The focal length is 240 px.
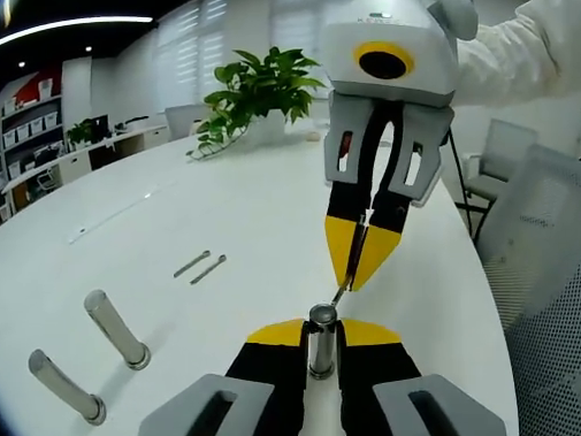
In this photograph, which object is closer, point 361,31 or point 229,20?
point 361,31

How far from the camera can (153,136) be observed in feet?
8.96

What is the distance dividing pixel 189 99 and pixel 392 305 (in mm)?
3783

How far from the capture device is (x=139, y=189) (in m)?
0.49

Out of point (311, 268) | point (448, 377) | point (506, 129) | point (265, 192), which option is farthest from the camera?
point (506, 129)

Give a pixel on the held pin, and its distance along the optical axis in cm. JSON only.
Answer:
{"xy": [322, 345], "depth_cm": 12.0}

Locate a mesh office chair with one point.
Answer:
(579,280)

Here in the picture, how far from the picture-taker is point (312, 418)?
110 mm

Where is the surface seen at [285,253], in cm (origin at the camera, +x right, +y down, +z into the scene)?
(-0.5, 3.9, 26.8)

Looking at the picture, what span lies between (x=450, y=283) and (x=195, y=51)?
12.785 feet

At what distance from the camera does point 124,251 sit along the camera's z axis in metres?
0.27

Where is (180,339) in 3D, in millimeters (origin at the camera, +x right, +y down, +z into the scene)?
(-91, 97, 163)

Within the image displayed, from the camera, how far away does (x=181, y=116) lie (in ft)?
4.94

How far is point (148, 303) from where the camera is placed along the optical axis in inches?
7.73

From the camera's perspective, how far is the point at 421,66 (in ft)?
0.27

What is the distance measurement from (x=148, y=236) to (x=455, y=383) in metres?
0.38

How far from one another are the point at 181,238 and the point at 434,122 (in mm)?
305

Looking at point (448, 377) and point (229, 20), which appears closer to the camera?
point (448, 377)

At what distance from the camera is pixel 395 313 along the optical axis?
0.18 m
